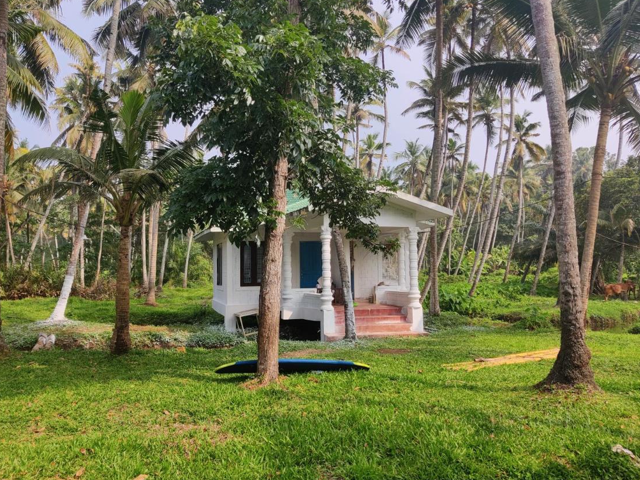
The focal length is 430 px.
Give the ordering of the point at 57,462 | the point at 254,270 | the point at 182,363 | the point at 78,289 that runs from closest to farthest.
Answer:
the point at 57,462
the point at 182,363
the point at 254,270
the point at 78,289

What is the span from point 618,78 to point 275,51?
8.86 m

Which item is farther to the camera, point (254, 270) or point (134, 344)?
point (254, 270)

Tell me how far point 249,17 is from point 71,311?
1474cm

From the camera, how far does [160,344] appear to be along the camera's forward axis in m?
10.6

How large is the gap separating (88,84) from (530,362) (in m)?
21.4

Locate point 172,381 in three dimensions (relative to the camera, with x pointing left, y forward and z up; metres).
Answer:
(2.28, 6.67, -2.18)

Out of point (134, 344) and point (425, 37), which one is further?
point (425, 37)

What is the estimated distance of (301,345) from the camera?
10387 mm

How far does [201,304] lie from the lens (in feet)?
68.0

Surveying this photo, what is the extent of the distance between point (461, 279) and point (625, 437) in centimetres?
2624

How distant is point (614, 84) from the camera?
9787mm

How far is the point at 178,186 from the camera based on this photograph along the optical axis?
22.3ft

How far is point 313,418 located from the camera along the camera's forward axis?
4647 mm

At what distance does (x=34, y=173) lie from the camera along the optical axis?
96.8 ft

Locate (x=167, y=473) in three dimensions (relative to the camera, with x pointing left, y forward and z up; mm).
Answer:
(1258, 3579, -1928)

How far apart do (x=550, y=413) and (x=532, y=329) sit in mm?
9692

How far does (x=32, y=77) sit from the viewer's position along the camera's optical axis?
12.1 metres

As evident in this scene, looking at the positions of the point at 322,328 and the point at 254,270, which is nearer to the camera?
the point at 322,328

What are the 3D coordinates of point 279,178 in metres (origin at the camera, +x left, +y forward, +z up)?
(0.60, 6.31, 0.90)

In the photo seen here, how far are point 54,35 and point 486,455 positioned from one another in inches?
704

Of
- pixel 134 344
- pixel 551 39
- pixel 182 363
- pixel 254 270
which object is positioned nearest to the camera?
pixel 551 39

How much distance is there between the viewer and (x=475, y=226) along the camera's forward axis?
148ft
